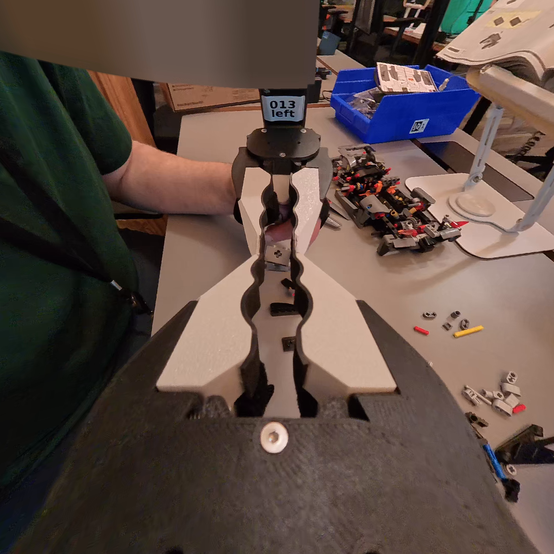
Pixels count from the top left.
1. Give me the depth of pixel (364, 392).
Its depth is about 2.5 in.
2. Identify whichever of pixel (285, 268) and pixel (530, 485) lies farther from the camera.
Pixel (530, 485) lies farther out.
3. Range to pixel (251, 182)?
Close to 8.3 in.
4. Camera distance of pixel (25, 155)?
I'd estimate 7.5 in.
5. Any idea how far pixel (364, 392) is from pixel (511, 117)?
Looks like 158.2 in.
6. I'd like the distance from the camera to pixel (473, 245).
Maybe 14.4 in.
